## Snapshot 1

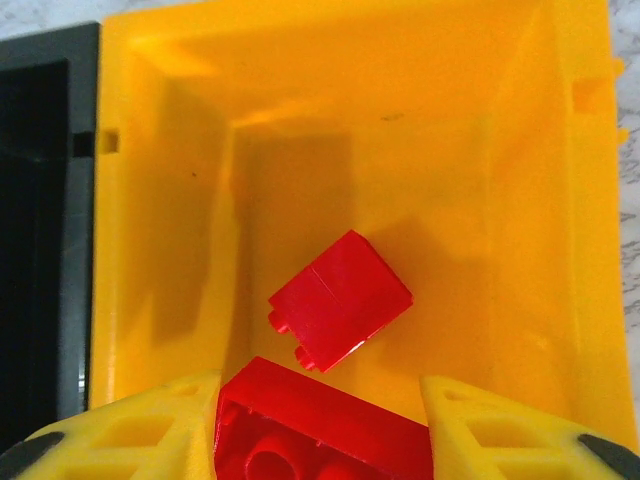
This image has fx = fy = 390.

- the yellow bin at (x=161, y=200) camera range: 0.11 metres
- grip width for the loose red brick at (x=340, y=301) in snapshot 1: 0.04 metres
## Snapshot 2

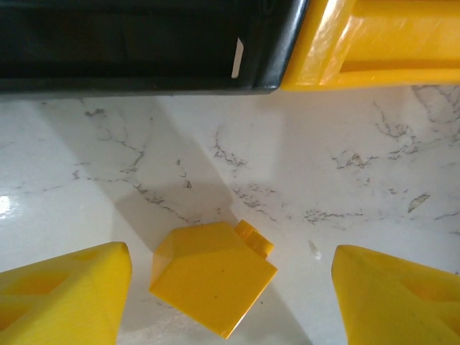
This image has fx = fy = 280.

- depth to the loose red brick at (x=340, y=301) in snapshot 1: 0.13 metres
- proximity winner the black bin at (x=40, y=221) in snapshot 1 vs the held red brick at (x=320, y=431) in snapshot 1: the held red brick
